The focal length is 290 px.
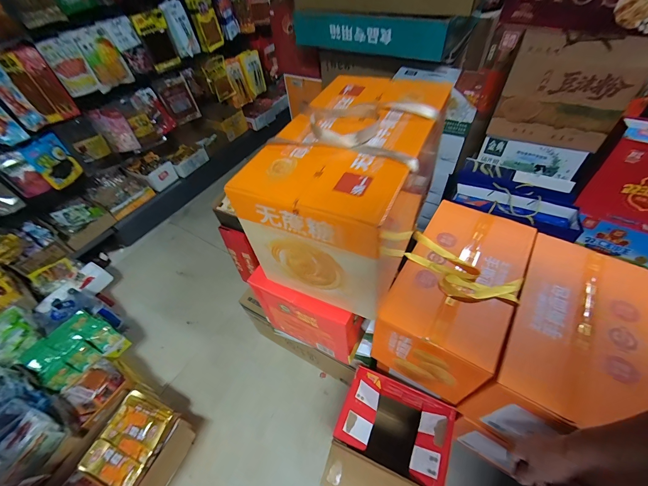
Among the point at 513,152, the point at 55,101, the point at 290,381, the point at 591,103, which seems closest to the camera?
the point at 591,103

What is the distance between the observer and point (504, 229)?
75.2 centimetres

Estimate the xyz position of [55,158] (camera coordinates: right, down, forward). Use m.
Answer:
(-1.348, -0.422, 1.471)

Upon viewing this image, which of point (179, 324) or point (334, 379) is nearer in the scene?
point (334, 379)

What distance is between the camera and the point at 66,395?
1037 mm

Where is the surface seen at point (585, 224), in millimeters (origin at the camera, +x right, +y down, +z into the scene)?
(836, -58, 940)

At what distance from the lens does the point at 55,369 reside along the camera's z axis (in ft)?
3.464

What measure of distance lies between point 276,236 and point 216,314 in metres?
1.171

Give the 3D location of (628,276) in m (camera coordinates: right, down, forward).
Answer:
(0.653, 0.071, 0.630)

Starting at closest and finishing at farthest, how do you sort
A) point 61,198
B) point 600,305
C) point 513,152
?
point 600,305 < point 513,152 < point 61,198

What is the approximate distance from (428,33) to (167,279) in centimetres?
169.3

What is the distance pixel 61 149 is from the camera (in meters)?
1.495

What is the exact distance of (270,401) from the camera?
119.1 centimetres

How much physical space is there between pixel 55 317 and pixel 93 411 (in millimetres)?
484

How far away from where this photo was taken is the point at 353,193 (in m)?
0.387

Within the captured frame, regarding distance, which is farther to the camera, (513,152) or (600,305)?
(513,152)

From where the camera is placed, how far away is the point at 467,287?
2.090 ft

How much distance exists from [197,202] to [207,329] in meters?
1.031

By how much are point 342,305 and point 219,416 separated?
0.967 m

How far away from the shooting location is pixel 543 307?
59.9cm

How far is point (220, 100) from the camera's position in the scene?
2259 mm

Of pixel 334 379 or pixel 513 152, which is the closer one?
pixel 513 152

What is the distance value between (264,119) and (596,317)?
94.12 inches
